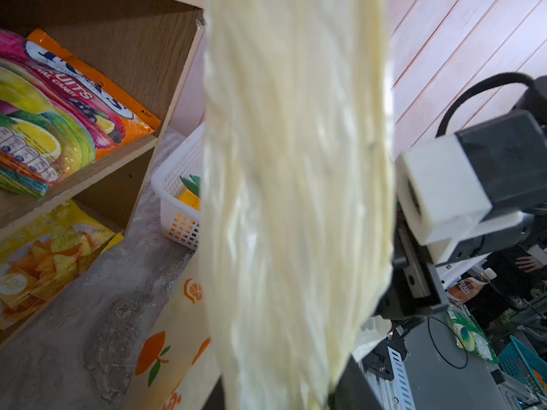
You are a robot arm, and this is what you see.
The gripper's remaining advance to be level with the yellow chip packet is 14.0 centimeters.
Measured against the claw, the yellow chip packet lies left.
